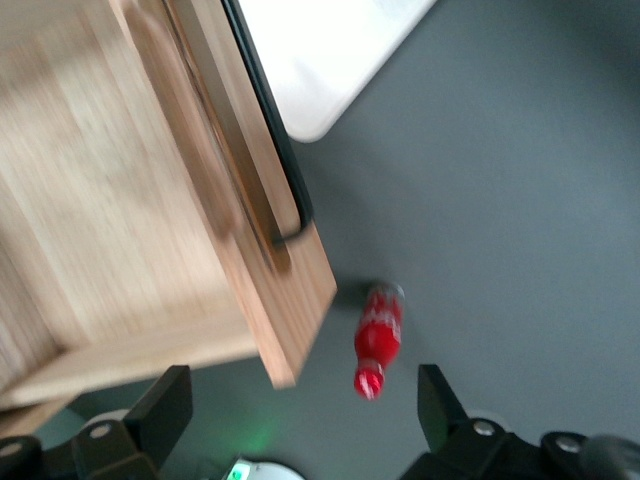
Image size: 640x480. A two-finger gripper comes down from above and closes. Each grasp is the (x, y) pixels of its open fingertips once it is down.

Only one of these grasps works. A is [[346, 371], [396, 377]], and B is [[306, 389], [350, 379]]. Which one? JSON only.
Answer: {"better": "A", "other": "misses"}

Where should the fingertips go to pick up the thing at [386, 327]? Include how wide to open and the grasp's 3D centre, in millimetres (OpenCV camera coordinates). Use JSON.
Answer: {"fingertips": [[347, 373], [396, 363]], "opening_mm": 53, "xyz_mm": [48, 131, 393]}

